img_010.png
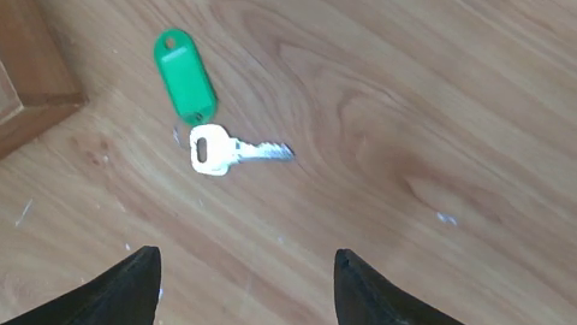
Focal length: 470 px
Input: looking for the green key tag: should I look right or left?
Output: left
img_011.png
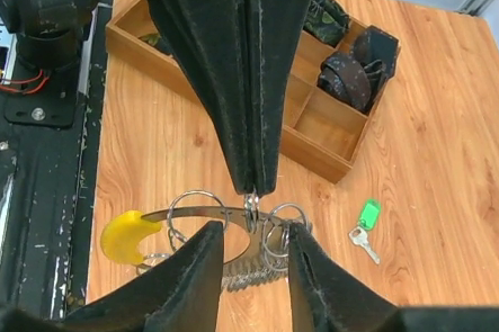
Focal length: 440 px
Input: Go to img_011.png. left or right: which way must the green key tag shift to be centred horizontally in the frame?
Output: left
